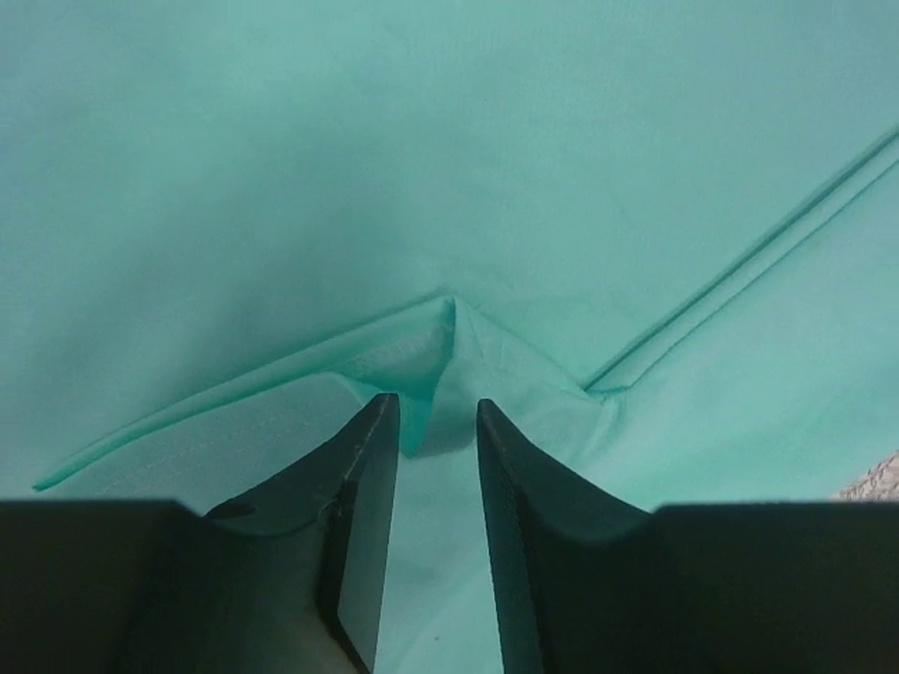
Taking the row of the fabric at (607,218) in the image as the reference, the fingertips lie below it.
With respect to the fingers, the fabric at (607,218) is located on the right.
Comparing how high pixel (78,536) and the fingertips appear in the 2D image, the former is lower.
